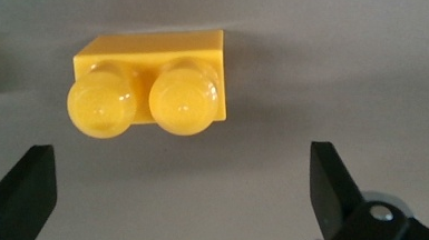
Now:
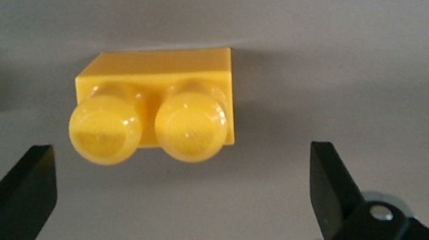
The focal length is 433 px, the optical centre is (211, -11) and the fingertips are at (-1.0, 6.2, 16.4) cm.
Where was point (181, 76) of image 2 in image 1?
[174, 55]
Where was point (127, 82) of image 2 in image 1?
[123, 61]
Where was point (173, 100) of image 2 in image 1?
[166, 76]
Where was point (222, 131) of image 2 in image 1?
[213, 106]
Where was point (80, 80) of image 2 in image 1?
[78, 59]
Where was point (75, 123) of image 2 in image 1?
[73, 99]
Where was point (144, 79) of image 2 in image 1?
[139, 58]
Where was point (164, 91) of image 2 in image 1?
[158, 69]
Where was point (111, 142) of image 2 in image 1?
[107, 116]
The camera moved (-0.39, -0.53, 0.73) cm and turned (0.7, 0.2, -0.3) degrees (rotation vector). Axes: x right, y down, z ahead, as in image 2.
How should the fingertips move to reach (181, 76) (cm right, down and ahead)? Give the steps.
Match in image 1: (174, 55)
Lens distortion: small
Corrected for the turn = (174, 55) rotated by (-0.7, -0.2, 0.3) degrees = (172, 60)
Shift in y = 60 − 76 = -16 px
Pixels from centre = 60 − (-11) = 71 px
Depth = (focal length × move down − pixels from centre × move ahead) ÷ shift = (433 × (-0.53) − 71 × 0.73) ÷ (-16) = (-229.49 − 51.83) ÷ (-16) = -281.32 ÷ (-16) = 17.6 cm
Right of the camera = (x − centre x) × depth ÷ focal length = (181 − 211) × 17.6 ÷ 433 = -1.2 cm
Down from the camera = (y − centre y) × depth ÷ focal length = (76 − (-11)) × 17.6 ÷ 433 = 3.5 cm
From the fingertips = (right, down, depth) − fingertips = (-1.2, 3.5, 17.6) − (-1.0, 6.2, 16.4) = (-0.2, -2.7, 1.2) cm
Would the fingertips close on that exact spot? no
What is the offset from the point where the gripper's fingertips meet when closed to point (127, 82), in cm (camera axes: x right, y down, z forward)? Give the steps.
Match in image 1: (123, 61)
Lens distortion: small
Corrected for the turn = (123, 61) rotated by (-0.7, -0.2, 0.3) degrees = (121, 66)
Shift in y = 66 − 82 = -16 px
Pixels from centre = 66 − (-11) = 77 px
Depth = (focal length × move down − pixels from centre × move ahead) ÷ shift = (433 × (-0.53) − 77 × 0.73) ÷ (-16) = (-229.49 − 56.21) ÷ (-16) = -285.7 ÷ (-16) = 17.9 cm
Right of the camera = (x − centre x) × depth ÷ focal length = (127 − 211) × 17.9 ÷ 433 = -3.5 cm
Down from the camera = (y − centre y) × depth ÷ focal length = (82 − (-11)) × 17.9 ÷ 433 = 3.8 cm
From the fingertips = (right, down, depth) − fingertips = (-3.5, 3.8, 17.9) − (-1.0, 6.2, 16.4) = (-2.5, -2.4, 1.5) cm
Would the fingertips close on that exact spot? no
